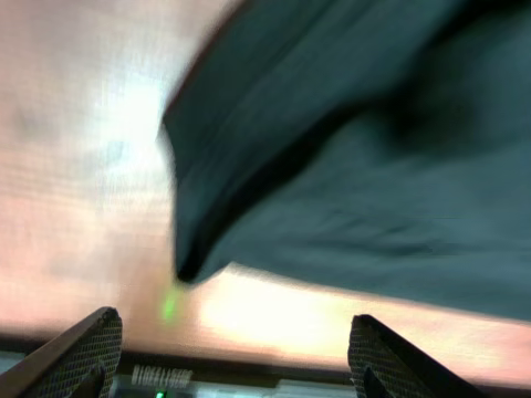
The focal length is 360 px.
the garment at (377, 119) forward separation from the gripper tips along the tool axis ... 6.7 cm
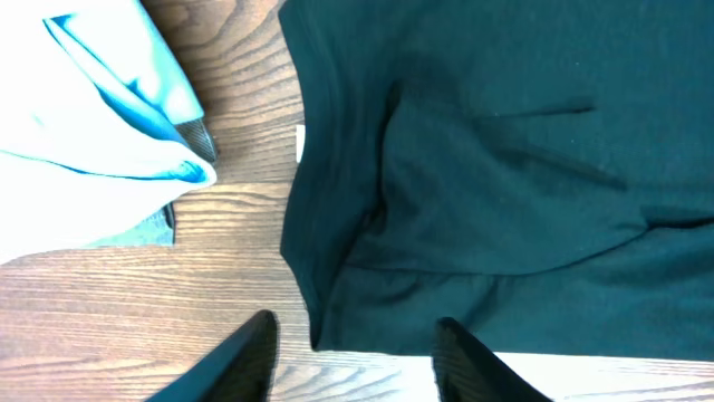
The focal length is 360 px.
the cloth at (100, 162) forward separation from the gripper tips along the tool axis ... 8.5 cm
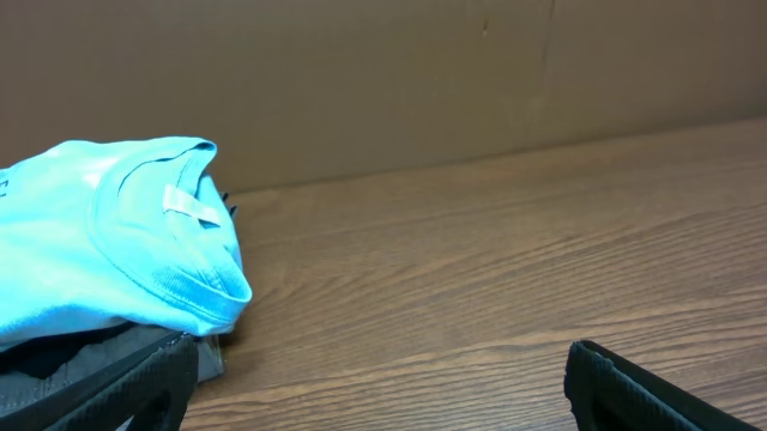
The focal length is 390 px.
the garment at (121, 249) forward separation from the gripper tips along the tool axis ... 15.0 cm
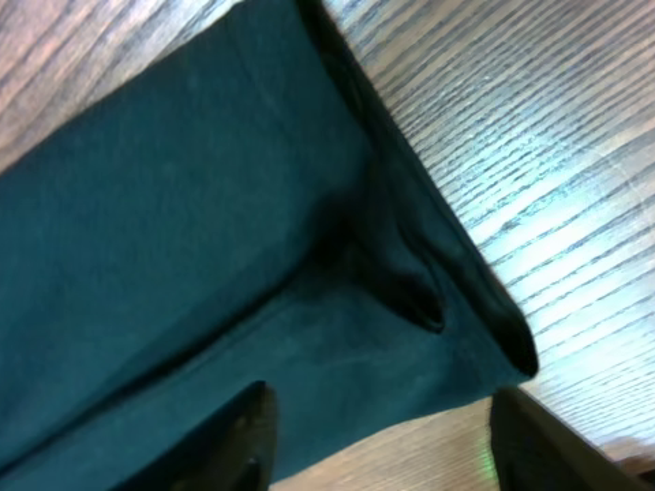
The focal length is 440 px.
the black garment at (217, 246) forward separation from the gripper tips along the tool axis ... 7.1 cm
